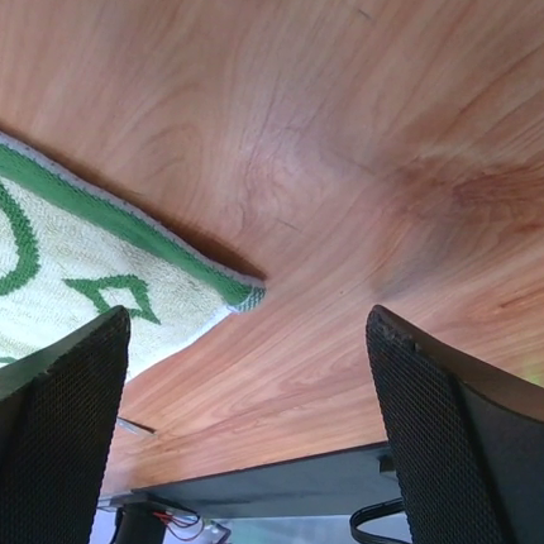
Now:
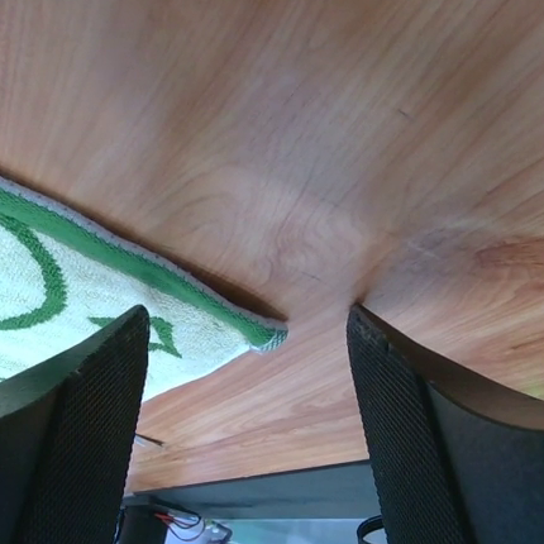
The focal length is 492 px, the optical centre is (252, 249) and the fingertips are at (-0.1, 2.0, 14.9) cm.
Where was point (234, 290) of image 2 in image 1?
[208, 242]
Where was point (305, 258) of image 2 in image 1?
[277, 201]
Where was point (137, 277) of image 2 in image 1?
[106, 228]
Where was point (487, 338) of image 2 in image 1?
[474, 294]
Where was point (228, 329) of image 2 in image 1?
[204, 289]
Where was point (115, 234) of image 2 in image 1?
[80, 177]
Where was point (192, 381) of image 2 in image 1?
[175, 354]
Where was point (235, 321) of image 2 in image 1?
[209, 277]
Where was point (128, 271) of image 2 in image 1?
[96, 220]
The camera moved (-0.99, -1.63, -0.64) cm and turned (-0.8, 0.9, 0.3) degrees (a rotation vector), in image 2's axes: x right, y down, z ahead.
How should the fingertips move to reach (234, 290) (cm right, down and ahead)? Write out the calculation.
Same point in image 1: (208, 242)
Lens distortion: small
Corrected for the turn = (208, 242) rotated by (0.8, -0.9, -0.3) degrees = (200, 235)
Shift in y = 235 − 290 = -55 px
Pixels from centre = 235 − 249 = -14 px
Depth = (focal length × move down − pixels from centre × move ahead) / shift = (492 × (-1.63) − (-14) × (-0.64)) / (-55) = (-801.96 − 8.96) / (-55) = -810.92 / (-55) = 14.7 cm
Right of the camera = (x − centre x) × depth / focal length = (234 − 252) × 14.7 / 492 = -0.5 cm
Down from the camera = (y − centre y) × depth / focal length = (290 − 249) × 14.7 / 492 = 1.2 cm
Offset = (right, down, depth) − fingertips = (-0.5, 1.2, 14.7) − (-0.1, 2.0, 14.9) = (-0.4, -0.8, -0.2) cm
Between the fingers? yes
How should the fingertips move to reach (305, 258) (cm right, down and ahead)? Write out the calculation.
Same point in image 1: (277, 201)
Lens distortion: small
Corrected for the turn = (277, 201) rotated by (0.8, -0.9, -0.3) degrees = (269, 194)
Shift in y = 194 − 258 = -64 px
Pixels from centre = 194 − 249 = -55 px
Depth = (focal length × move down − pixels from centre × move ahead) / shift = (492 × (-1.63) − (-55) × (-0.64)) / (-64) = (-801.96 − 35.2) / (-64) = -837.16 / (-64) = 13.1 cm
Right of the camera = (x − centre x) × depth / focal length = (305 − 252) × 13.1 / 492 = 1.4 cm
Down from the camera = (y − centre y) × depth / focal length = (258 − 249) × 13.1 / 492 = 0.2 cm
Offset = (right, down, depth) − fingertips = (1.4, 0.2, 13.1) − (-0.1, 2.0, 14.9) = (1.5, -1.8, -1.8) cm
Between the fingers? no
